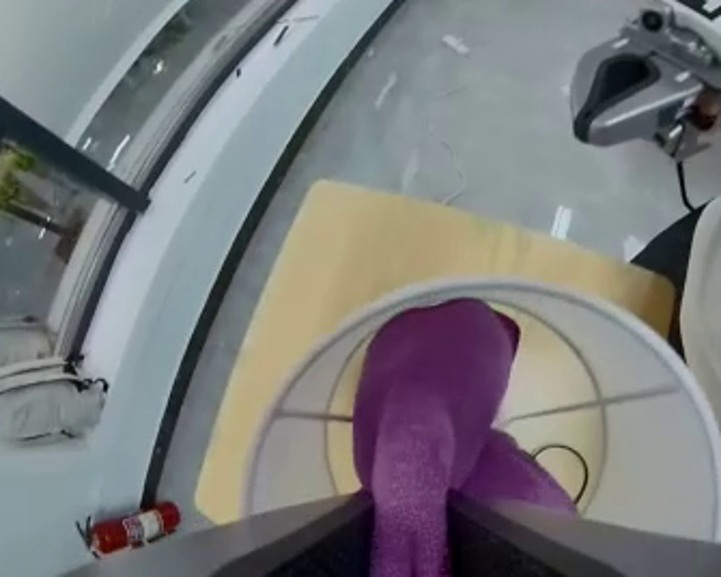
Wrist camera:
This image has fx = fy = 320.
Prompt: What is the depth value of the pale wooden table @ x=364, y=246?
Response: approx. 52.2 centimetres

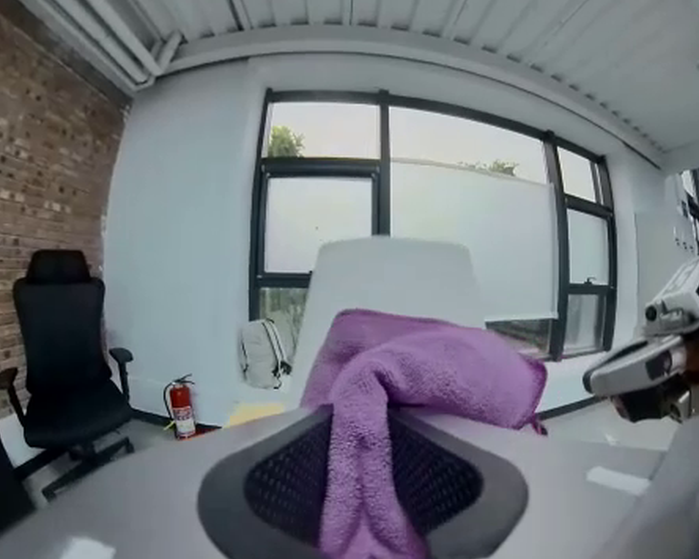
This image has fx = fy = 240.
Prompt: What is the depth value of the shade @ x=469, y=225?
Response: approx. 173.8 centimetres

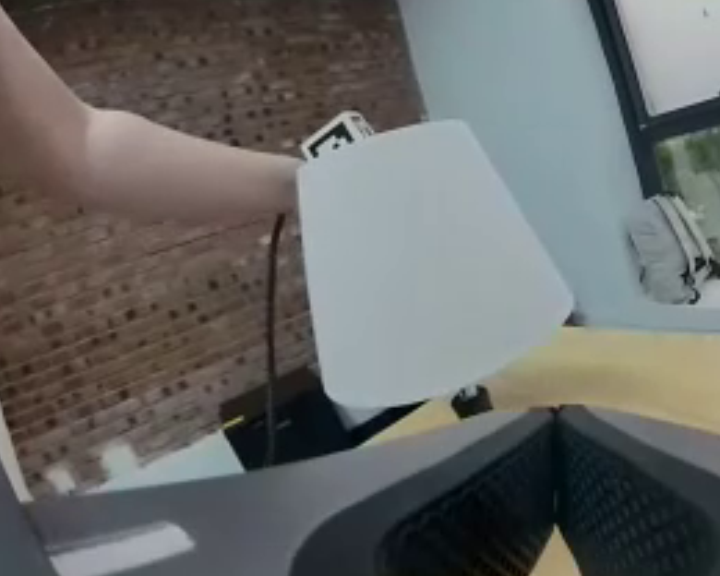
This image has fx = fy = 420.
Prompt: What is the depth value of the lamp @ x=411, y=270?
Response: approx. 27.1 centimetres

